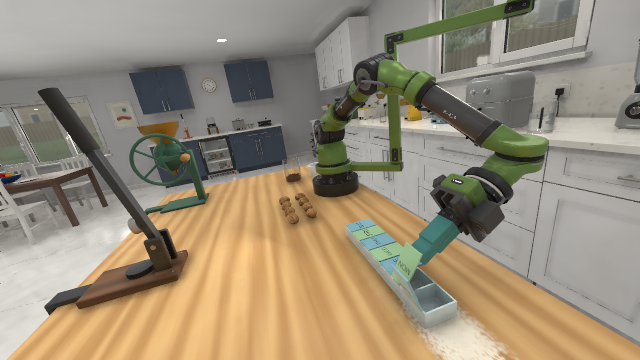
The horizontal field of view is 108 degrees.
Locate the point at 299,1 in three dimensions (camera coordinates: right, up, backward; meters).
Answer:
(-0.241, 2.098, -2.750)

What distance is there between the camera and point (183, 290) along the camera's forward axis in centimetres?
45.7

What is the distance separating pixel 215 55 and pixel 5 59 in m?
2.747

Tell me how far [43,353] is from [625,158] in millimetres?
1695

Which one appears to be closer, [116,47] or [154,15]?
[154,15]

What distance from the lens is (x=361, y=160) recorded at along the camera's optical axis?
3072 millimetres

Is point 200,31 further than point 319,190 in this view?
Yes

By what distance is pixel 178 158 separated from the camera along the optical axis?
813 millimetres

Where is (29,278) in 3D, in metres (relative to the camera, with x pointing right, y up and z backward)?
(-2.827, -0.959, -2.277)

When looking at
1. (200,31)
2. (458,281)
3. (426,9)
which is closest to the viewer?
(458,281)

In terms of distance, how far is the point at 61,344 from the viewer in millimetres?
376

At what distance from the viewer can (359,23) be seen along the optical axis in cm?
320.4

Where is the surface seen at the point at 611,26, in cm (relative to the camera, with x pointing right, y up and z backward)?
(152.5, 80.3, -122.4)

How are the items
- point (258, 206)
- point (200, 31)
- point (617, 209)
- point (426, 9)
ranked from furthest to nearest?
point (200, 31) → point (426, 9) → point (617, 209) → point (258, 206)

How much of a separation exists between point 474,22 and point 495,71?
1599mm

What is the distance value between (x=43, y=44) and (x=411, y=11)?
4421 mm

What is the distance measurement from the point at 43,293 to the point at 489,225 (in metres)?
3.247

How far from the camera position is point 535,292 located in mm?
346

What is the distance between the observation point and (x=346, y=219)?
639 mm

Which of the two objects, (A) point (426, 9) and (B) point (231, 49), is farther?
(B) point (231, 49)

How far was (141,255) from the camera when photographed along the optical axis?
608 millimetres

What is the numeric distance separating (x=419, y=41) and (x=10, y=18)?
13.110 ft

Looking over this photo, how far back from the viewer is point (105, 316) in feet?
1.379
